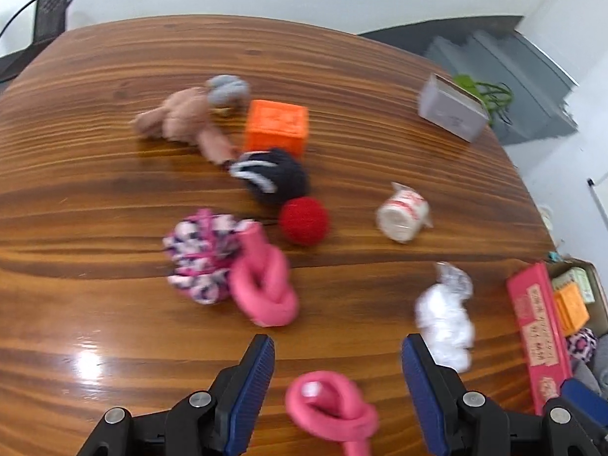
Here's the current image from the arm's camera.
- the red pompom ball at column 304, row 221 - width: 3.8 centimeters
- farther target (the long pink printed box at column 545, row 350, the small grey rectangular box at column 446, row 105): the small grey rectangular box
